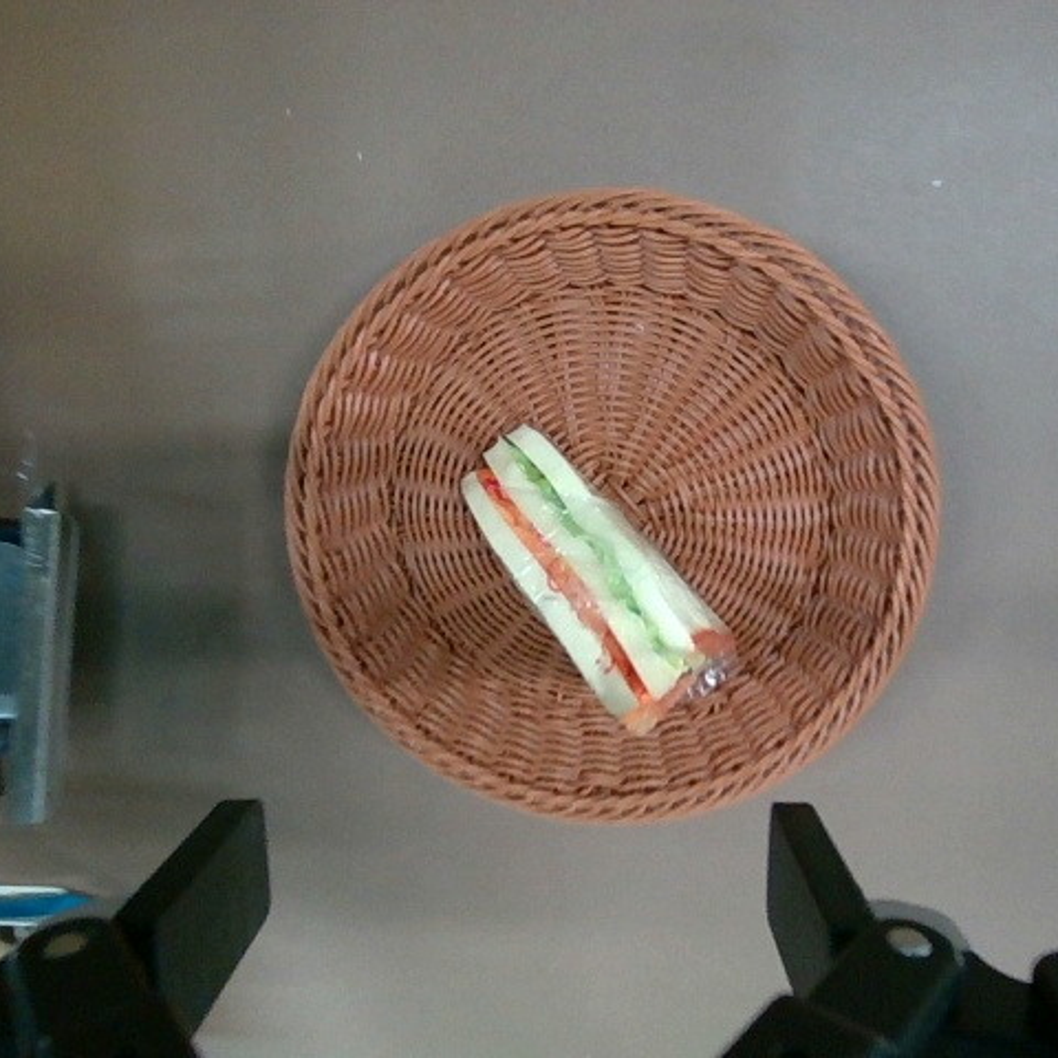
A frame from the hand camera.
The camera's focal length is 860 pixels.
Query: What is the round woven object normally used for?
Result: holding or carrying things
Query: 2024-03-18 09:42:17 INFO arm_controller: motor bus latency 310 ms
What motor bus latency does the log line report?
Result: 310 ms
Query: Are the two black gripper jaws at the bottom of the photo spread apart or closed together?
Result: spread apart
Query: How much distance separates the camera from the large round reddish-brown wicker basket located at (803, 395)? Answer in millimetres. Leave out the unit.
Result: 406
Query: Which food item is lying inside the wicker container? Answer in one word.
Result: sandwich
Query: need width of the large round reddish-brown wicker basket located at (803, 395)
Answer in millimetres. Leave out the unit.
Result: 290
